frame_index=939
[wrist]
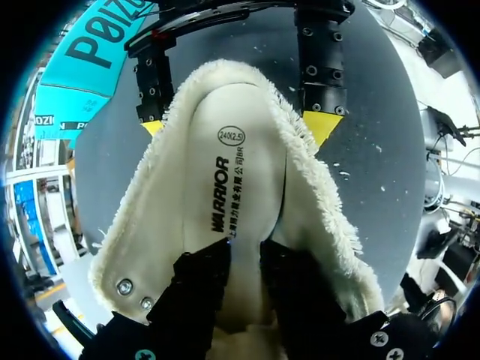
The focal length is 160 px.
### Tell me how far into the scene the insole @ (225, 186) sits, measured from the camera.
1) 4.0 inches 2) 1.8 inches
1

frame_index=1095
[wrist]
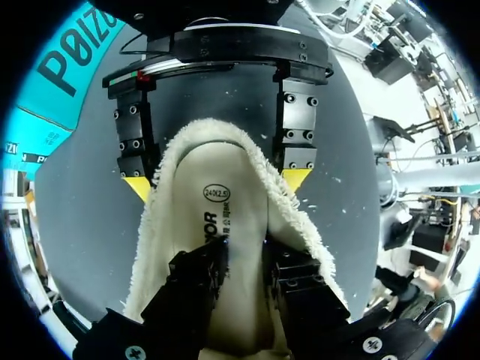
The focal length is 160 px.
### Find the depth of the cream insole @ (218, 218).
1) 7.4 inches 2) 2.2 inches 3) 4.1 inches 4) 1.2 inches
3

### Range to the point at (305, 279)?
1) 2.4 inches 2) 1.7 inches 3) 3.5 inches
1

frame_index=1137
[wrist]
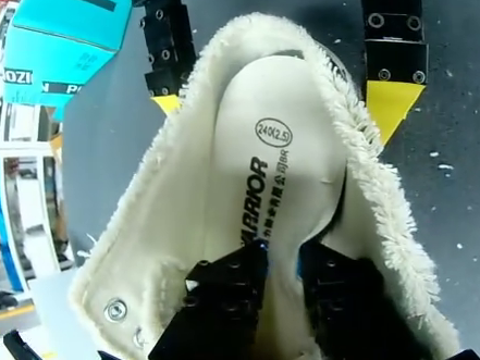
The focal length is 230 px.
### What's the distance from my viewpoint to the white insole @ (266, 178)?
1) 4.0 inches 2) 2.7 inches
1

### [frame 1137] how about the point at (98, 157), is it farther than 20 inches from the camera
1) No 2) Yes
1

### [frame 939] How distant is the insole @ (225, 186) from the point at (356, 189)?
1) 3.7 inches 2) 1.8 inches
1

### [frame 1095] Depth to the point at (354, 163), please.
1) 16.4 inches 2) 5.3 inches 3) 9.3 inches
2

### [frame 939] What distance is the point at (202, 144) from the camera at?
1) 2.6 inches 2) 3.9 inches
2

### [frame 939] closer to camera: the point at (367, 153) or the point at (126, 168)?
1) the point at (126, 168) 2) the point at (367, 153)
2

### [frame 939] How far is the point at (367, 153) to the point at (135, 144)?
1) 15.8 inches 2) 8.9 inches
2

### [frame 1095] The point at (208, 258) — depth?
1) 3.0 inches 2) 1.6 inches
1

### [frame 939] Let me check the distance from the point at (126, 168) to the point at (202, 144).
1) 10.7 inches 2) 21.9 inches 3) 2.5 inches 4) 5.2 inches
4

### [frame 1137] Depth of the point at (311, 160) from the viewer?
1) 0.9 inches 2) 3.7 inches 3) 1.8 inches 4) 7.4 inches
2

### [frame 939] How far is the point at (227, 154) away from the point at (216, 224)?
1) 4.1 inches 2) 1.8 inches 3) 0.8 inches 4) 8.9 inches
2

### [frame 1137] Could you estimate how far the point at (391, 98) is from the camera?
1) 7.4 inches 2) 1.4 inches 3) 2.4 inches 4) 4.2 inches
3

